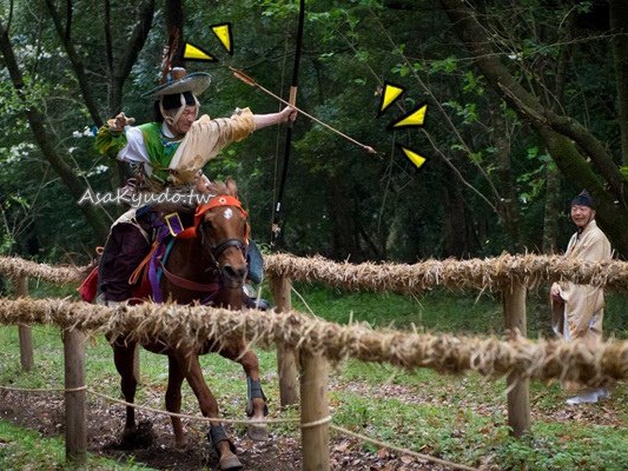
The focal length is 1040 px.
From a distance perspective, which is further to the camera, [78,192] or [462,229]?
[462,229]

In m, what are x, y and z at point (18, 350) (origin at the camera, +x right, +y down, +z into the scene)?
(-4.62, 1.79, 16.25)

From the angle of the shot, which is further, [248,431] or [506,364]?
[248,431]

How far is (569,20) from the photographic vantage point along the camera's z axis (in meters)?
14.0

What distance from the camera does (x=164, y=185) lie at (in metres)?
8.90

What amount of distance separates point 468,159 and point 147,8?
7.07m

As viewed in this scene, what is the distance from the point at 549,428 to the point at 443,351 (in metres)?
3.85

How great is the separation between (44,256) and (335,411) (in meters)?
24.3

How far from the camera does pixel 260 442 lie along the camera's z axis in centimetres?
837

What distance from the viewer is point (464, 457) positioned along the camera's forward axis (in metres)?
7.20

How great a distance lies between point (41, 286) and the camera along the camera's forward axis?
21.5 metres

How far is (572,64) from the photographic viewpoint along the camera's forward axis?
1589 centimetres

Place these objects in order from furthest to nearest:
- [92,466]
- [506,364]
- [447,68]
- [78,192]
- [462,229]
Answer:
[462,229]
[78,192]
[447,68]
[92,466]
[506,364]

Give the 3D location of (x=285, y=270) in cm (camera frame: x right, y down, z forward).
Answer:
(-26, 32, 961)

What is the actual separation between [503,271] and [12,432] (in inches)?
176

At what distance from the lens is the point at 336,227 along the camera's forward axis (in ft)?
85.1

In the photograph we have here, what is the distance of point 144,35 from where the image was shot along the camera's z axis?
66.0 feet

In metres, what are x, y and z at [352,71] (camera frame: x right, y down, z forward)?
(0.70, -2.96, 18.66)

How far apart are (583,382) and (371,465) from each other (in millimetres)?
3245

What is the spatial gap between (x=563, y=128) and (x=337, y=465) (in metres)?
5.61

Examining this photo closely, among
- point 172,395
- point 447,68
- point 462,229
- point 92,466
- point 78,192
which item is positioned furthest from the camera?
point 462,229

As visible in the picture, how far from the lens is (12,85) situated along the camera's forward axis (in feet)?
65.7

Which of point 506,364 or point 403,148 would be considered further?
point 403,148
